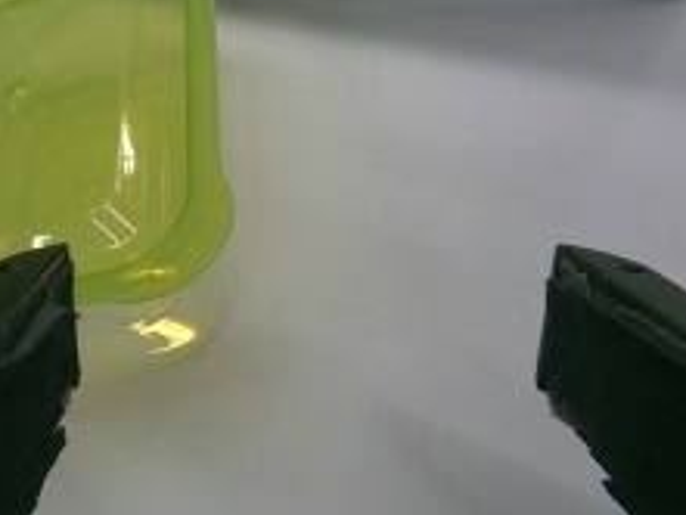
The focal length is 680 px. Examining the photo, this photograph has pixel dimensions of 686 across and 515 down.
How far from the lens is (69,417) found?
16.4cm

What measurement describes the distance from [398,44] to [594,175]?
0.253ft

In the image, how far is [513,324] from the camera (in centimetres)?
15.9

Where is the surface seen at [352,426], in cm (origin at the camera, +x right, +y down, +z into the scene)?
(0.2, 3.7, 15.1)

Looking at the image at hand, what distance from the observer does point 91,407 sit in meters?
0.17

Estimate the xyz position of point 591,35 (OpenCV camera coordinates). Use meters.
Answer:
(0.071, -0.065, 0.206)

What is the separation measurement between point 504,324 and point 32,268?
108mm

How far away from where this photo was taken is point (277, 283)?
0.577 feet

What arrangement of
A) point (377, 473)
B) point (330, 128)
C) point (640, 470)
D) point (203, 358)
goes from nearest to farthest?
point (640, 470) → point (377, 473) → point (203, 358) → point (330, 128)

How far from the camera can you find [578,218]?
172 millimetres

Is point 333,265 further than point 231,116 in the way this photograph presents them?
No

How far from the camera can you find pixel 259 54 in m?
0.23

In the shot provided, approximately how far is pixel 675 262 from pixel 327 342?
80mm

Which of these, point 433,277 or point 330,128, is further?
point 330,128

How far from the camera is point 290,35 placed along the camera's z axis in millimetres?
233

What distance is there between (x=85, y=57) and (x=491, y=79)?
0.13m

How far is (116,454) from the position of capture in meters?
0.16

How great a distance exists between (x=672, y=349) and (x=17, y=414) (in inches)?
2.82

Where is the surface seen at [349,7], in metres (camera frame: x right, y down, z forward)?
(0.002, -0.087, 0.236)

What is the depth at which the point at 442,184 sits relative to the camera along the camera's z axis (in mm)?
185

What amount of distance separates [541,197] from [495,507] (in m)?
0.08

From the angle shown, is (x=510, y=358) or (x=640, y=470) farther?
(x=510, y=358)

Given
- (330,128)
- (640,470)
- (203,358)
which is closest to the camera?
(640,470)
